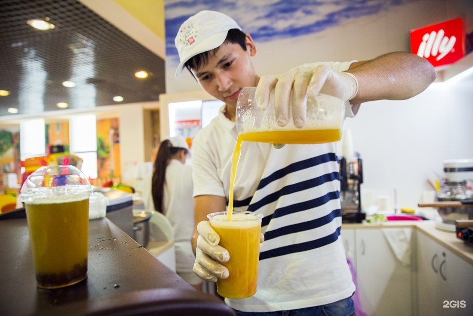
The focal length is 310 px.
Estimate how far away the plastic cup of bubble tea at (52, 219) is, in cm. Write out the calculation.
Endpoints: (49, 165), (72, 285)
Physical size ≈ 23.4 cm
Size in the image = √((72 - 49)² + (285 - 165)²) = 122 px
Distance = focal length × physical size / size in the image = 310 × 23.4 / 122 = 59.5 cm
